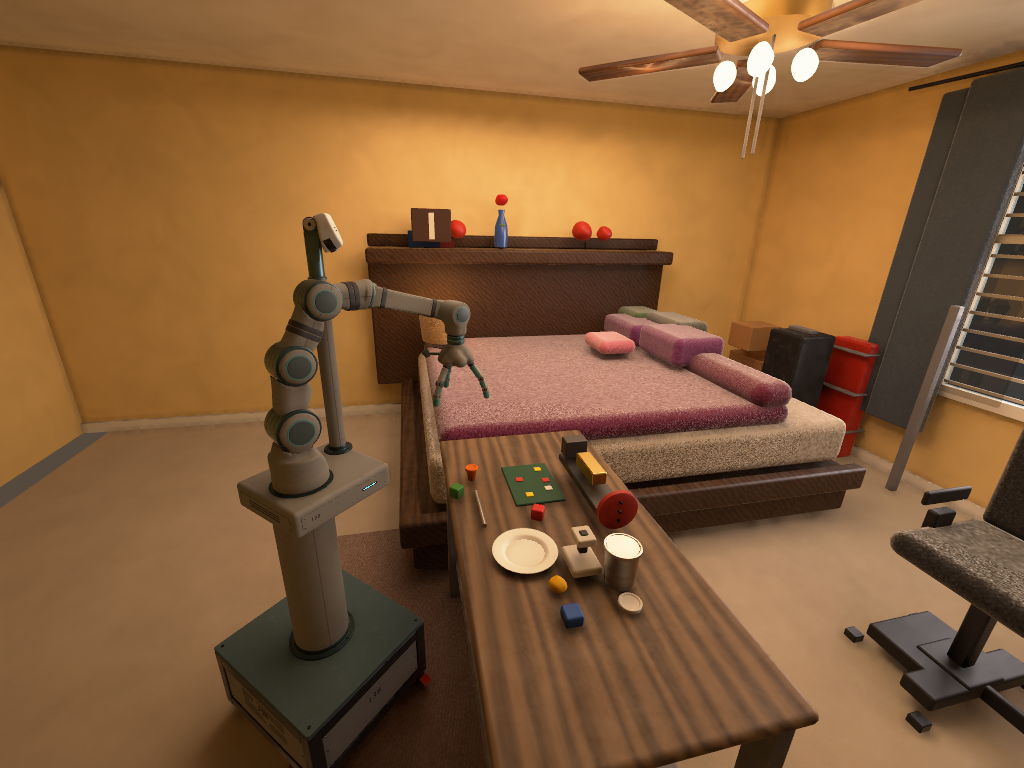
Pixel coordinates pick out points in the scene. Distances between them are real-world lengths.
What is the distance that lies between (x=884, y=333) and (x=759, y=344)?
0.769 m

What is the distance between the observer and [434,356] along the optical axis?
3.137m

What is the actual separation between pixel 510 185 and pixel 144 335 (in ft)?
10.171

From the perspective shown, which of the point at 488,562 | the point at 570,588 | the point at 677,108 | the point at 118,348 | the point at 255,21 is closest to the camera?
the point at 570,588

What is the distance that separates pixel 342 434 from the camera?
1.445 metres

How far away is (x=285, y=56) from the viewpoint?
275.7cm

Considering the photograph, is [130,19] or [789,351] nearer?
[130,19]

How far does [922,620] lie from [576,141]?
3.678 metres

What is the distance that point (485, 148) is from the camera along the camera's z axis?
3477 mm

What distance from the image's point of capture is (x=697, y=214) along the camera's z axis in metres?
4.061

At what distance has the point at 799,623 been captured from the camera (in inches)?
76.32

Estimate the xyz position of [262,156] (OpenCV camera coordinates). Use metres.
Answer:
(-1.804, -1.645, 3.166)

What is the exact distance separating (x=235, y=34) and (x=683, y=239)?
11.872ft

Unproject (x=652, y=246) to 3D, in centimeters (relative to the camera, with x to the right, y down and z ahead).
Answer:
(129.8, -127.0, 404.5)

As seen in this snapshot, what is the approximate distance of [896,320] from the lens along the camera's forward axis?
2.957 m

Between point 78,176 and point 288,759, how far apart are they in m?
3.784

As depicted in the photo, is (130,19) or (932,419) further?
(932,419)

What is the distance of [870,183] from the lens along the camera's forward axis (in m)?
3.207

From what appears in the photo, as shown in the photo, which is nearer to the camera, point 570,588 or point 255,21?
point 570,588

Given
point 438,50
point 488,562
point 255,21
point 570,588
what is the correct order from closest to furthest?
point 570,588
point 488,562
point 255,21
point 438,50

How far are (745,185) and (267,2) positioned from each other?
12.741ft

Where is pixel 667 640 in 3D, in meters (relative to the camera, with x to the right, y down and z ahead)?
(0.340, 0.560, 0.956)

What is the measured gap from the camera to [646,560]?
46.71 inches
